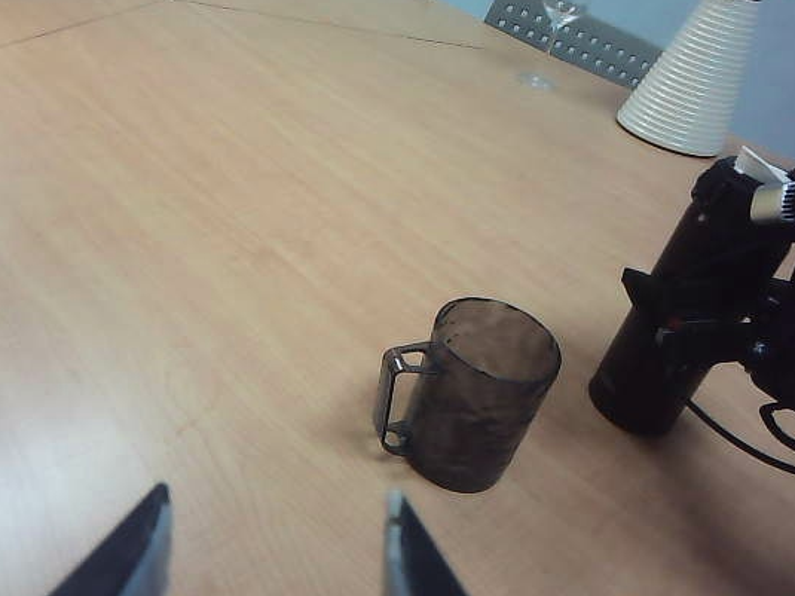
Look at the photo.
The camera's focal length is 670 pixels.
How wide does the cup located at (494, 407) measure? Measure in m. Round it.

~0.09 m

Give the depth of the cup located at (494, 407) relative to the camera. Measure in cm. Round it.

~38 cm

